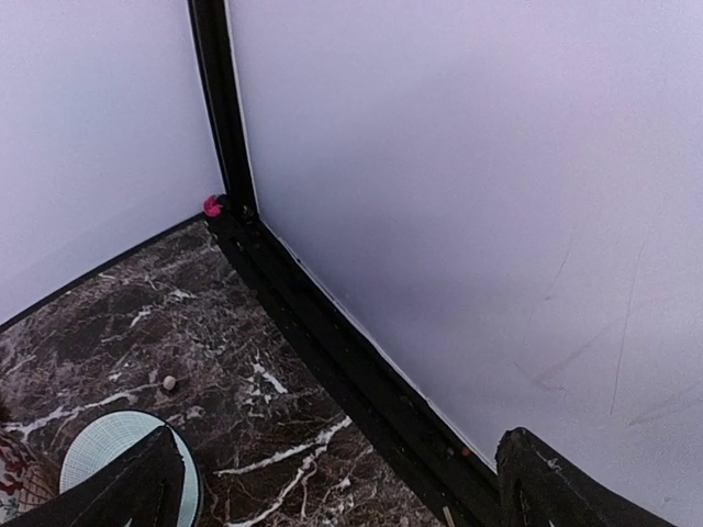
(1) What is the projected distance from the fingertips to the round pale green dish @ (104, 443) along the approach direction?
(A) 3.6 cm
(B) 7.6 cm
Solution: B
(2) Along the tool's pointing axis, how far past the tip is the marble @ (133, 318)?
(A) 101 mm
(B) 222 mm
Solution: B
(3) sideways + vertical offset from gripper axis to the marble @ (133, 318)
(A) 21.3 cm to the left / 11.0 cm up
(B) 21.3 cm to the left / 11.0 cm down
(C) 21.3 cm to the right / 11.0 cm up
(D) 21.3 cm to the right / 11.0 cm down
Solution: B
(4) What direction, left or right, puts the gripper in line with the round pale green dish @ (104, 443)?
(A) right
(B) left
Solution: B
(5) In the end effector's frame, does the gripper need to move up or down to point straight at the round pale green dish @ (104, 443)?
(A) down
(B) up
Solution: A
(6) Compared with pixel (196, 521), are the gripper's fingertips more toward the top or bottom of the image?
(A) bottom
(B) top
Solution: B
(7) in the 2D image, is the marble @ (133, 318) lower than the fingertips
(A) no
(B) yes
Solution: A
